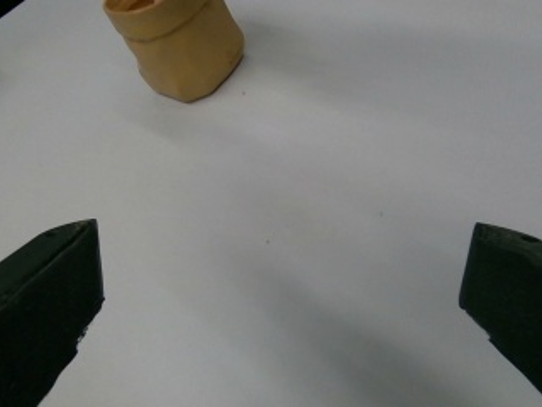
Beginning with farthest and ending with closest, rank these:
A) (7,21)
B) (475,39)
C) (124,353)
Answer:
1. (7,21)
2. (475,39)
3. (124,353)

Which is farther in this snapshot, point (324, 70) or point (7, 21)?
point (7, 21)

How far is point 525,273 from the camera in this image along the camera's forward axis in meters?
0.076

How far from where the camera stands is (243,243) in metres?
0.205

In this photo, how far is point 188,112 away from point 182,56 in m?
0.043

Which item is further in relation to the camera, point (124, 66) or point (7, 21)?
point (7, 21)

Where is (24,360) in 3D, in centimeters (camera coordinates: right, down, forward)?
(-4.1, 2.6, 5.9)

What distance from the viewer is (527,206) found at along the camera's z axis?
7.17 inches

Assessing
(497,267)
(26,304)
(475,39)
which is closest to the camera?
(26,304)

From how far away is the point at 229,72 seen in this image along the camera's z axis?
28.5 cm

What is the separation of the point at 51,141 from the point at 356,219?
26.1cm

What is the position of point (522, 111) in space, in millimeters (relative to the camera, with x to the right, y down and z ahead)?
(138, -51, 213)

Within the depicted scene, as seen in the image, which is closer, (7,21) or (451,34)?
(451,34)

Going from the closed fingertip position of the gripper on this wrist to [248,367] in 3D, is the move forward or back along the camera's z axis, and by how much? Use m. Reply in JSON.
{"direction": "forward", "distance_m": 0.055}

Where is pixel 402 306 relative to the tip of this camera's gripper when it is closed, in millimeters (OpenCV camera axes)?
(58, 39, 57)

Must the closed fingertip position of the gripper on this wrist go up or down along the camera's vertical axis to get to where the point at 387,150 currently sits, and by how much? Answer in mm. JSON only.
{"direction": "up", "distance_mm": 37}

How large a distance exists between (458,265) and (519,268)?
0.104 metres

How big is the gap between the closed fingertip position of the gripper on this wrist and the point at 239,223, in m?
0.101

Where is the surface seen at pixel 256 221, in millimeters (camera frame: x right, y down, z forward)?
(-9, 10, 211)

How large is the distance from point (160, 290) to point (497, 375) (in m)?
0.158

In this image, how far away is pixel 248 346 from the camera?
173 millimetres

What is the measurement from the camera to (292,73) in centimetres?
27.5

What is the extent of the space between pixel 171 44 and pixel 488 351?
0.792 feet

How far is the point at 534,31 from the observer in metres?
0.244

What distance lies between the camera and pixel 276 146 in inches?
9.37

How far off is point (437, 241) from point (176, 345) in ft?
0.449

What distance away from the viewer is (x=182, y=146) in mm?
259
